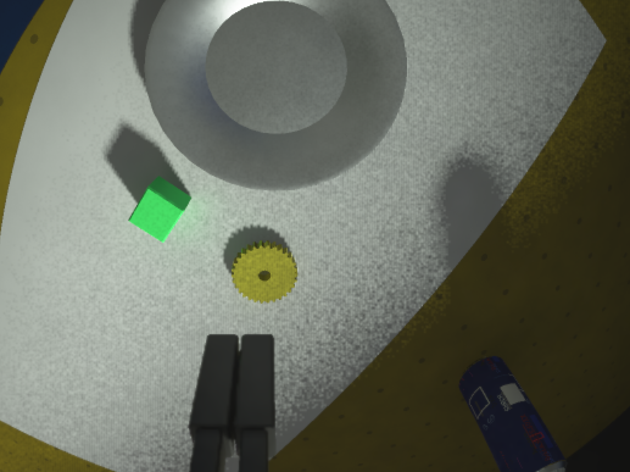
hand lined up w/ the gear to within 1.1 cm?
no

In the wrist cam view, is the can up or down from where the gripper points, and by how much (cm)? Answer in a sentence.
Measured in the wrist cam image, the can's vertical distance from the end effector's aim line is 14.1 cm down.

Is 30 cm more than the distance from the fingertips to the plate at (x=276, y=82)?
yes

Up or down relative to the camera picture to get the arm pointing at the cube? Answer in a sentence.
Seen from the hand camera, aiming at the cube calls for a shift up.

